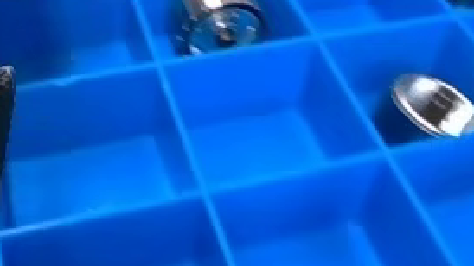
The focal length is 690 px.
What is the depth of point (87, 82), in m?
0.209
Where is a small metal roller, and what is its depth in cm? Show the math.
Location: (222, 14)
Endpoints: (182, 16), (258, 3)
Apparent span = sqrt((258 - 182)^2 + (16 - 3)^2) = 77 px
True span: about 2.6 cm
Distance from the camera = focal length * true span / apparent span = 690 * 2.6 / 77 = 23.3 cm
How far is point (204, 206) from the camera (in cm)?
18.0
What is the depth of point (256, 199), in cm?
18.8
